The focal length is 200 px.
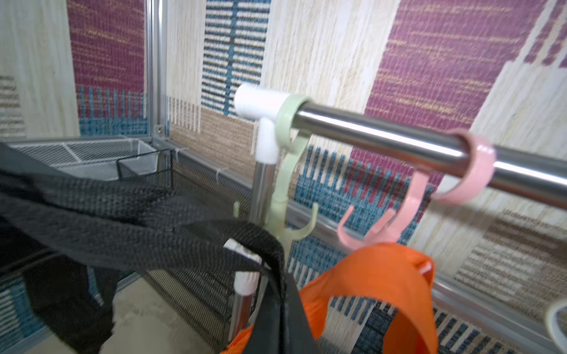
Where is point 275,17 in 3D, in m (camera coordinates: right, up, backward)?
(-0.007, 0.251, -0.340)

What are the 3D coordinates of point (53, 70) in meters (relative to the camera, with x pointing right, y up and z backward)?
(-0.421, 0.180, -0.368)

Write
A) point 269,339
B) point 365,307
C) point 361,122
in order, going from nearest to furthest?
1. point 269,339
2. point 361,122
3. point 365,307

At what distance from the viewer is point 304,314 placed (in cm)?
6.9

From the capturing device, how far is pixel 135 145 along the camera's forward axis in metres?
0.50

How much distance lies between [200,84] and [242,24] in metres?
0.16

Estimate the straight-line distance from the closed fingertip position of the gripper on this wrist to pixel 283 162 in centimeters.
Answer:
10.9

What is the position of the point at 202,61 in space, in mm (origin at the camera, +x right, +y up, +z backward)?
(-172, 234, -439)

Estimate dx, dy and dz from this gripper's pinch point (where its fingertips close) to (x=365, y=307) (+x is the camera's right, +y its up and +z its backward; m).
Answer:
(0.177, -0.205, -0.317)

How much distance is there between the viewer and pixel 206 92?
17.92 inches

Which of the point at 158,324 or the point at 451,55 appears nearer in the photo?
the point at 451,55

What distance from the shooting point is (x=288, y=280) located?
3.49 inches

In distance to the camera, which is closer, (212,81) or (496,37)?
(496,37)

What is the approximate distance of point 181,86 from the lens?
48.6cm

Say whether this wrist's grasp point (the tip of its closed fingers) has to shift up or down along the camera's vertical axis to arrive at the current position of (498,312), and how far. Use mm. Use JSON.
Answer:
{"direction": "down", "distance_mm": 121}

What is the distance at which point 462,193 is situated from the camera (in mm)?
108

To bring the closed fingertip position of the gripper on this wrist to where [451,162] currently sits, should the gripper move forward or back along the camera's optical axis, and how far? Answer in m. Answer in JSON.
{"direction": "forward", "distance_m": 0.018}

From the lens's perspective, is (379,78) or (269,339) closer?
(269,339)

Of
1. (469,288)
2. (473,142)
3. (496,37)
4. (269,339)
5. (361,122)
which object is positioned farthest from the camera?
(469,288)

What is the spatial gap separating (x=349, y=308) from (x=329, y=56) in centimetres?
46.5

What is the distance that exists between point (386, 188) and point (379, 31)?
0.715 ft

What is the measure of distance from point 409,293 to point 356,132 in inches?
3.84

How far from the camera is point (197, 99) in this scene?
47.2 centimetres

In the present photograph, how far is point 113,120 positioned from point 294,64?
1.461 ft

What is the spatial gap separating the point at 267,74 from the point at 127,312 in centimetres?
64.1

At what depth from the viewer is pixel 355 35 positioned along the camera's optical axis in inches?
11.51

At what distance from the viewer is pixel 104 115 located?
45.7 centimetres
